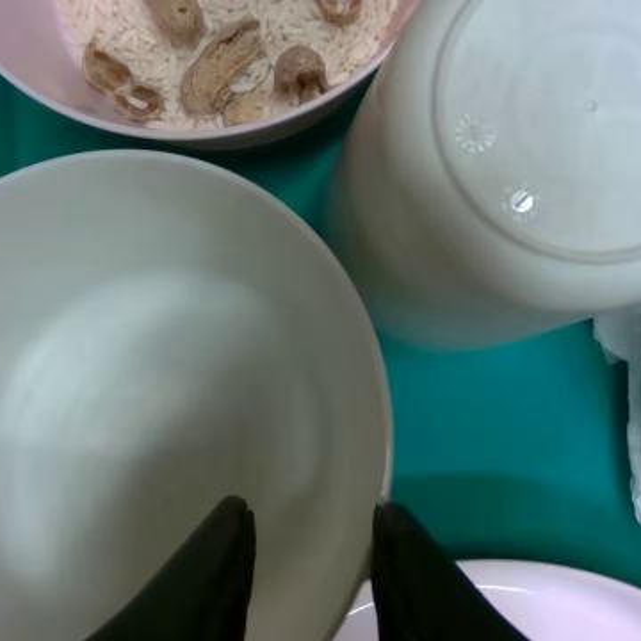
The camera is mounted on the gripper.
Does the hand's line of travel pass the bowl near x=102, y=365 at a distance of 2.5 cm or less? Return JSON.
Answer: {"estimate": false}
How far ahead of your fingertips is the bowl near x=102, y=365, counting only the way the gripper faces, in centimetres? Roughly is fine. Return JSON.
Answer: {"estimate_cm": 5}
